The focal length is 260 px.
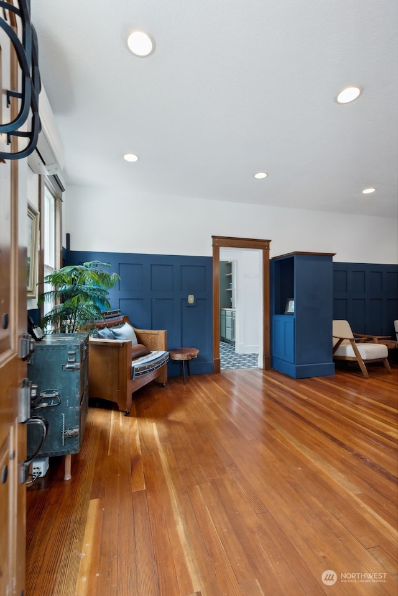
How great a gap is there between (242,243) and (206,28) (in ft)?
9.69

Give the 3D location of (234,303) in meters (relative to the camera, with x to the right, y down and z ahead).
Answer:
(0.83, 0.14, 6.00)

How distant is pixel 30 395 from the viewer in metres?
0.84

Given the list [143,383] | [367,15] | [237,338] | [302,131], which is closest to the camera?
[367,15]

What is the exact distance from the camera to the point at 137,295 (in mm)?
3838

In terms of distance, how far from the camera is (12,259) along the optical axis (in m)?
0.72

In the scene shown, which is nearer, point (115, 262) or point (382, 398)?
point (382, 398)

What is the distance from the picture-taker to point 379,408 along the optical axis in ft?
9.05

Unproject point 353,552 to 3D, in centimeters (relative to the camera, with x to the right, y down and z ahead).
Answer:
(71, 116, 118)

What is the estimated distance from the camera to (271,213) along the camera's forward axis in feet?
14.5

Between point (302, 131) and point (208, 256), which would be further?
point (208, 256)

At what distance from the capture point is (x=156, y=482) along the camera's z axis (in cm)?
163

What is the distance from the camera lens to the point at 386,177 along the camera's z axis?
3.34 metres

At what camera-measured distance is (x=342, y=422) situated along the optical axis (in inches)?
96.0

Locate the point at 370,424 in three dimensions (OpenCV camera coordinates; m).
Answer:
(1.59, 1.18, 2.40)

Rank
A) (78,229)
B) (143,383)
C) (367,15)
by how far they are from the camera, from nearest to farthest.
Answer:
(367,15), (143,383), (78,229)

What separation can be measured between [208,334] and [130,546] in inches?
118

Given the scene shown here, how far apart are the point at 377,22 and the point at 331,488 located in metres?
2.69

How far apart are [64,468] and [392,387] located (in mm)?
3934

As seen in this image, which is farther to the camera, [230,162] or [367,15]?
[230,162]

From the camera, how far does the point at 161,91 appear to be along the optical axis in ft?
6.27

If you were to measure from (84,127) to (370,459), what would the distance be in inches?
141

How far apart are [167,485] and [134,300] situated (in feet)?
8.55
